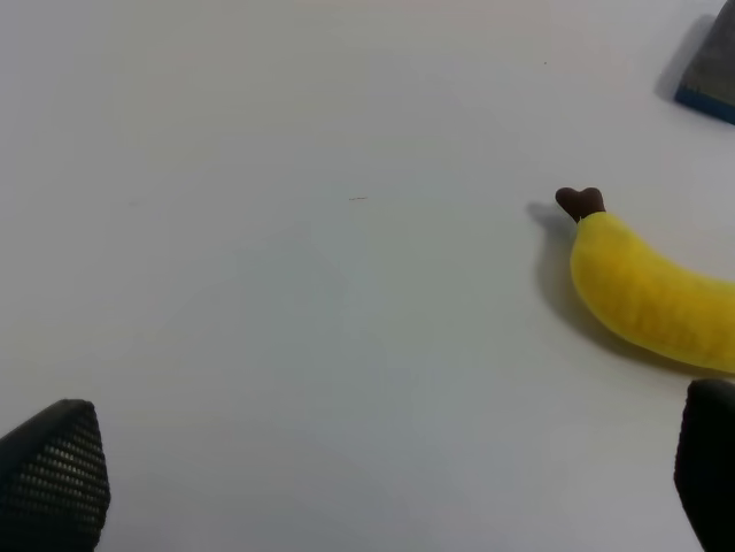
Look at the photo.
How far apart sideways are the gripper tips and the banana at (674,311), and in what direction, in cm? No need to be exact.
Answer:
16 centimetres right
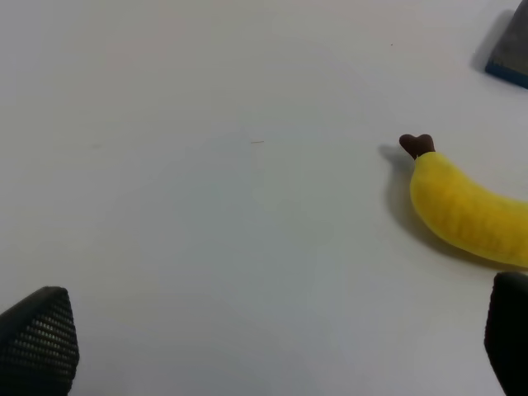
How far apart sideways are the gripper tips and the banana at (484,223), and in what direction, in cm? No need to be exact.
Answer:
16 centimetres right
